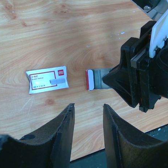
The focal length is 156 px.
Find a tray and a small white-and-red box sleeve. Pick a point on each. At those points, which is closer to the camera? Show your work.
Tray: at (95, 79), depth ≈ 29.3 cm
Small white-and-red box sleeve: at (48, 79), depth ≈ 26.5 cm
Comparison: 26.5 < 29.3
Closer: small white-and-red box sleeve
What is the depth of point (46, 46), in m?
0.277
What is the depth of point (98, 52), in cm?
30.2
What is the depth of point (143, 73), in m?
0.161
